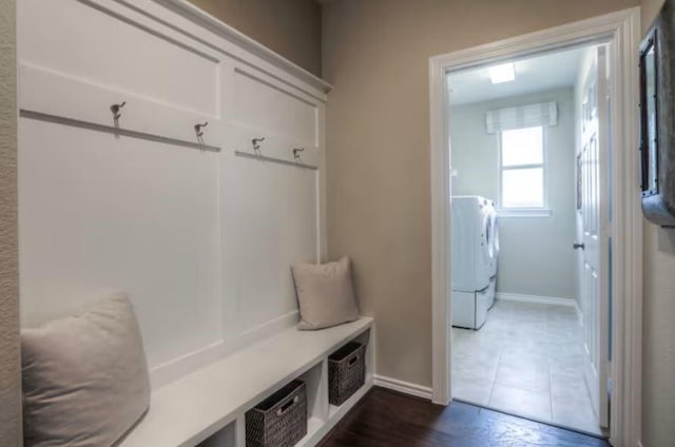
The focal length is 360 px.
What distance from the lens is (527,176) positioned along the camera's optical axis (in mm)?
4703

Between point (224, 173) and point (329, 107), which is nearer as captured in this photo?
point (224, 173)

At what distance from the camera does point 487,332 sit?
11.5 feet

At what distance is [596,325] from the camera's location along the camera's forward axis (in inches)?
82.1

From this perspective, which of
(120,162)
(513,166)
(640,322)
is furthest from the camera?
(513,166)

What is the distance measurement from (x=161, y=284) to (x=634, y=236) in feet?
7.01

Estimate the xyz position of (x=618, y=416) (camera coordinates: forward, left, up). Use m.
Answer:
(1.76, -1.37, -0.94)

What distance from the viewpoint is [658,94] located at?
1190 mm

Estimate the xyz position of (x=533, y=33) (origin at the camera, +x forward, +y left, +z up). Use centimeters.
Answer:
(191, -104, 101)

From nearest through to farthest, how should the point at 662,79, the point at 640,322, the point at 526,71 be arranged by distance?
the point at 662,79, the point at 640,322, the point at 526,71

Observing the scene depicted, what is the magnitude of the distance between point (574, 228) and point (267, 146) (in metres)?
4.00

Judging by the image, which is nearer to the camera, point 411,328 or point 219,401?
point 219,401

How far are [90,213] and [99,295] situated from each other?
30 cm

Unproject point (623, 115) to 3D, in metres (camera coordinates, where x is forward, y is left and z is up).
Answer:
(1.70, -1.35, 0.51)

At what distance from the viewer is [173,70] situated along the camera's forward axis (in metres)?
1.58

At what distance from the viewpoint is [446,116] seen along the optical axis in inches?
85.5

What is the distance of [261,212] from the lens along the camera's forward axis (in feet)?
6.72

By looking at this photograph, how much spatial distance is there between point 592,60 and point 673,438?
224cm

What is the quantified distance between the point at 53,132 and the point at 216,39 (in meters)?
0.88

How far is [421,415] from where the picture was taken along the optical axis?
2.06 m

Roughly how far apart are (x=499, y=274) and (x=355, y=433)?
360 centimetres

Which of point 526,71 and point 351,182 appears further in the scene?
point 526,71

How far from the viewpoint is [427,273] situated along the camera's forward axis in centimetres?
223
